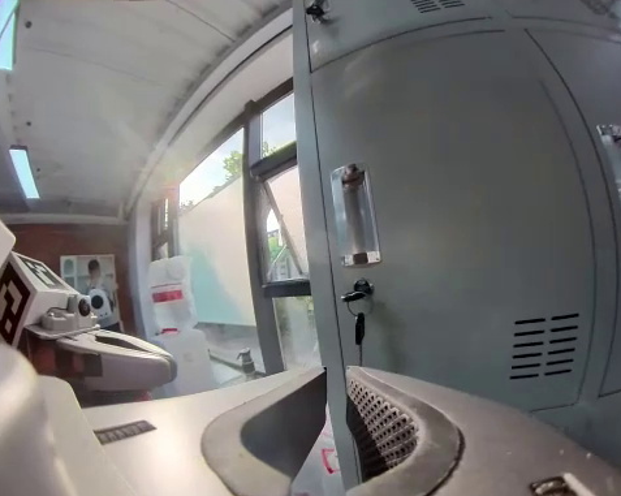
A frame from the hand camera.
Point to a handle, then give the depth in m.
(353,216), 0.21 meters
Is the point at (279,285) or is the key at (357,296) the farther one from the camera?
The point at (279,285).
